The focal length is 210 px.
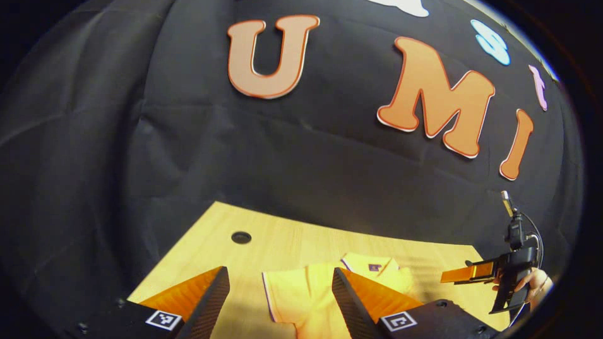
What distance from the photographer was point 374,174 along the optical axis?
0.560m

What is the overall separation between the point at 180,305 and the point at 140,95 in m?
0.670

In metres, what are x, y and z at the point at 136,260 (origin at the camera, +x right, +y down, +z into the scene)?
(-0.655, 0.403, 0.523)

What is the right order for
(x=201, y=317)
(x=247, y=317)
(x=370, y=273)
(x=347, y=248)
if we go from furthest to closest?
(x=347, y=248) > (x=370, y=273) > (x=247, y=317) > (x=201, y=317)

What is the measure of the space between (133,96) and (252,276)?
661 millimetres

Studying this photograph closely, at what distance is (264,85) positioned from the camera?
500 mm

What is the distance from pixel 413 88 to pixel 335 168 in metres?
0.337

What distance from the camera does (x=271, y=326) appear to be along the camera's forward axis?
0.241 m

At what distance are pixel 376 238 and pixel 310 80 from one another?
0.551 m

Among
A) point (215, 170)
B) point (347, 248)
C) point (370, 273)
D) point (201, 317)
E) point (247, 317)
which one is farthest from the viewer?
point (215, 170)

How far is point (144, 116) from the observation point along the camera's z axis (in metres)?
0.477

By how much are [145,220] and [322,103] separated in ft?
2.472

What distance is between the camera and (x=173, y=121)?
0.509 meters

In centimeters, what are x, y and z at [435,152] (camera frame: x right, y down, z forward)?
(38.8, -6.3, 48.8)

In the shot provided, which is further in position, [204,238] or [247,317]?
[204,238]

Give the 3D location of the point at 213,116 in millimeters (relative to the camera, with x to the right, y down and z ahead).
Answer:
(-256, -183, 537)

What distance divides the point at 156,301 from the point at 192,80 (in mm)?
615

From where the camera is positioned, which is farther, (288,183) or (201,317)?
(288,183)

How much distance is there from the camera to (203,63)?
46.9cm

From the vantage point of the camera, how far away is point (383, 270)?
0.419 m

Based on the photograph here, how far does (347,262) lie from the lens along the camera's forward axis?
0.442 m

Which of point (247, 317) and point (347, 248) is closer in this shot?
point (247, 317)

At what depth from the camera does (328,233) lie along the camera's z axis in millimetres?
561
